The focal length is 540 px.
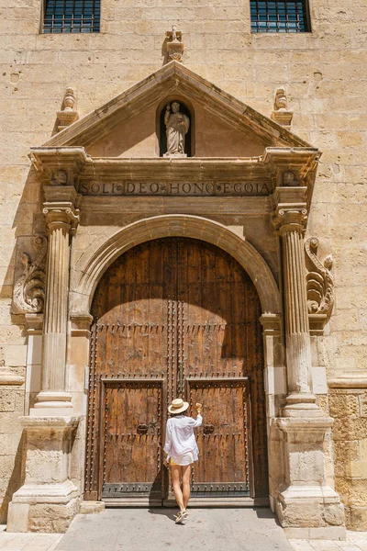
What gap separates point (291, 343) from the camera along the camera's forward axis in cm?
660

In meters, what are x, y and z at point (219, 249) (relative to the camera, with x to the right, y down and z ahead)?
(0.50, -0.36, 7.43)

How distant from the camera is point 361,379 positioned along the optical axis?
6.80 metres

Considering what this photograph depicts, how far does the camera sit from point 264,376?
6953 mm

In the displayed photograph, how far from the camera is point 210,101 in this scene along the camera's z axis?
743cm

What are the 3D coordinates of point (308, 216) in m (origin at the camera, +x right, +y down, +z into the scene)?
(1.71, -0.81, 7.34)

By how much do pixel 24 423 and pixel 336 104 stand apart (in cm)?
601

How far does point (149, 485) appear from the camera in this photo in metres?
6.75

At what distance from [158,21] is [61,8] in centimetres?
168

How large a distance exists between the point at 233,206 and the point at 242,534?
3.98m

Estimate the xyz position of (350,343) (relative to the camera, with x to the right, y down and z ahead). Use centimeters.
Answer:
(217, 89, 698)

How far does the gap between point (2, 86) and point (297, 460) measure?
6.50 m

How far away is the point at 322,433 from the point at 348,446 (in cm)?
79

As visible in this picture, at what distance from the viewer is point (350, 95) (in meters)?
7.79

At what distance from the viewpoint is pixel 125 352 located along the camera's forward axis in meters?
7.08

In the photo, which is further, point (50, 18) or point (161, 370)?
point (50, 18)

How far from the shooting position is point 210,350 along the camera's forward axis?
709cm

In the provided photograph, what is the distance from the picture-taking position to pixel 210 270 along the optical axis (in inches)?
290

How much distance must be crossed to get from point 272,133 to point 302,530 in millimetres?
4862

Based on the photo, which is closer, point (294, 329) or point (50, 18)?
point (294, 329)
